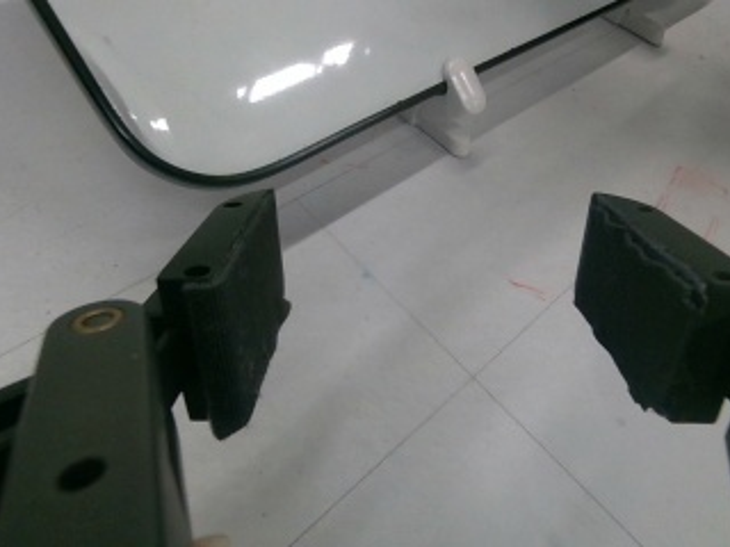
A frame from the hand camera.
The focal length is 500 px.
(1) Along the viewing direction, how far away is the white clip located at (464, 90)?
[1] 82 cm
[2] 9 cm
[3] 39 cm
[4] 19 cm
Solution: 4
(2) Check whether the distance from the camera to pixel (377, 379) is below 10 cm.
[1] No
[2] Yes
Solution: 1
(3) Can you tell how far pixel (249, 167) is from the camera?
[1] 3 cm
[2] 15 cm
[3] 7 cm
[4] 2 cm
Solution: 2
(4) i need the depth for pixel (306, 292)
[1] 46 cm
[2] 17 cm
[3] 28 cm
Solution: 2
